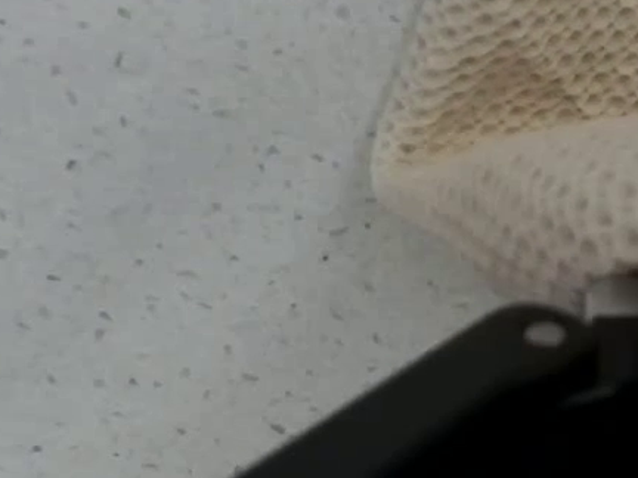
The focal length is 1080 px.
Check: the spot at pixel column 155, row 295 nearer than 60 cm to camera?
Yes
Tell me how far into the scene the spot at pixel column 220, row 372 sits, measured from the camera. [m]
It's roughly 0.292 m from the lens.
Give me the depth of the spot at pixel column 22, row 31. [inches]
9.4 in or so.
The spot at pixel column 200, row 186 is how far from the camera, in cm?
The depth is 26.1 cm.
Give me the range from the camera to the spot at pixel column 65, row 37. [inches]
It's 9.4 in away.
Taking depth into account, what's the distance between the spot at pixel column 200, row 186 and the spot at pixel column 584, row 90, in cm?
About 9.2 cm.
